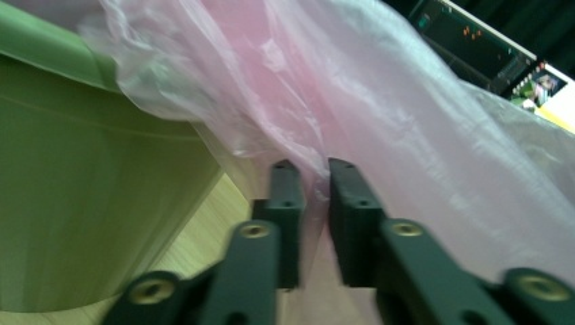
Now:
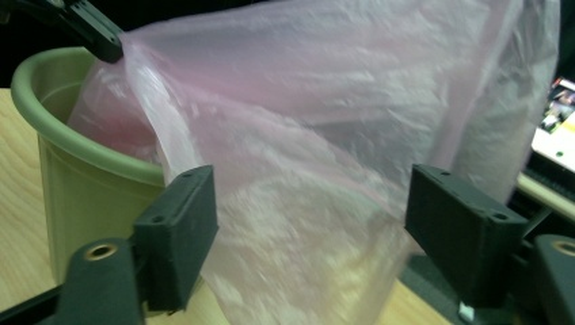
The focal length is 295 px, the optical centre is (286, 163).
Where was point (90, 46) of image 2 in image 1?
out of view
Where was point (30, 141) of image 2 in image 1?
out of view
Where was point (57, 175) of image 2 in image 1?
out of view
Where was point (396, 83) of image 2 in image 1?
out of view
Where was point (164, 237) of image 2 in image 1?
on the gripper
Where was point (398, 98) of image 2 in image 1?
out of view
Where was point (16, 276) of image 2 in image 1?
out of view
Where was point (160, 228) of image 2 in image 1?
on the gripper
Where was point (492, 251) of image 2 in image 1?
on the gripper
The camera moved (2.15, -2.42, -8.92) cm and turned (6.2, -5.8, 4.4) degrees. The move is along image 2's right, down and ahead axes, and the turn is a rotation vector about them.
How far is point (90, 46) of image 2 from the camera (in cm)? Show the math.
In image 1: out of view, so can't triangulate
Depth by eye ≈ 21.1 cm
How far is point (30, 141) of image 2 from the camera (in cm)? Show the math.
In image 1: out of view, so can't triangulate
Depth by eye ≈ 41.3 cm
